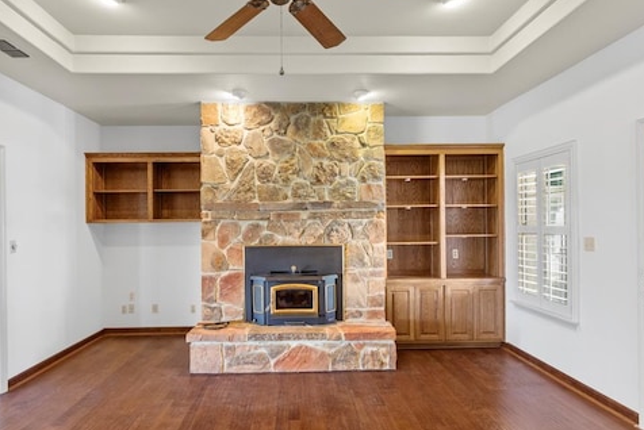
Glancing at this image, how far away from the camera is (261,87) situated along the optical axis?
156 inches

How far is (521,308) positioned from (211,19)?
4205 millimetres

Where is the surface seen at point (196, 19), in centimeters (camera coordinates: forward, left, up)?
(325, 100, 155)

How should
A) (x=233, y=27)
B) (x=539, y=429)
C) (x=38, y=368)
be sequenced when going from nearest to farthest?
1. (x=233, y=27)
2. (x=539, y=429)
3. (x=38, y=368)

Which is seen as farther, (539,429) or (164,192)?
(164,192)

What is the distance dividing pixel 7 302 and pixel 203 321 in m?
1.76

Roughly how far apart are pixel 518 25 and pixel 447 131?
2098 mm

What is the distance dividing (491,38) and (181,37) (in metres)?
2.67

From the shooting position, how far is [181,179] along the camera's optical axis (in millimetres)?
5395

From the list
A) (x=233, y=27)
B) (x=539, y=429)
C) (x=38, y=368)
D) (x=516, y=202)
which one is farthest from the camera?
(x=516, y=202)

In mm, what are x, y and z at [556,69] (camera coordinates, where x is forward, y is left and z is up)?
(3783, -2073, 1283)

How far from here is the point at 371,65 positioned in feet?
12.1

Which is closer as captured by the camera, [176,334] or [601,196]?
[601,196]

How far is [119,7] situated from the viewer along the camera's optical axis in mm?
3027

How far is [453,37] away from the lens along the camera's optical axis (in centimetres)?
368

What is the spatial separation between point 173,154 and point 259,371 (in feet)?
9.47

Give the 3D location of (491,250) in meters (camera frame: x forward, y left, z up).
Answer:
(5.11, -2.07, -0.45)

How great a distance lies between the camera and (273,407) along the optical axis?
3203 millimetres

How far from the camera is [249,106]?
4.39m

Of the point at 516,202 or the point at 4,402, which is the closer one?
the point at 4,402

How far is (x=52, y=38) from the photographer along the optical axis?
3.17m

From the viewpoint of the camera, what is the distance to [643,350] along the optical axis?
2.97m

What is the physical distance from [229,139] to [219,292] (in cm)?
164
